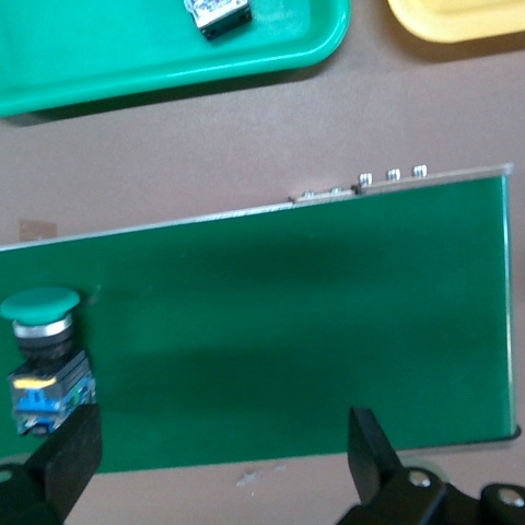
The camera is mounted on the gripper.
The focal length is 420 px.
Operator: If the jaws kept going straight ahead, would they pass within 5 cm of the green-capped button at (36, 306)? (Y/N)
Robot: N
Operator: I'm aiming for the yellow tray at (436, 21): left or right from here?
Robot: right
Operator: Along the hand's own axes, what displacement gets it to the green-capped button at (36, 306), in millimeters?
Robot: 110 left, 28 up, 73 forward
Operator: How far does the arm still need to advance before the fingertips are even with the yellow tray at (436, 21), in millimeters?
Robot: 94
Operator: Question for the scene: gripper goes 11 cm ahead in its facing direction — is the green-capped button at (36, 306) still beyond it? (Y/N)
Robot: N
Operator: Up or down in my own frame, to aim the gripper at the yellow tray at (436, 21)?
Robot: up
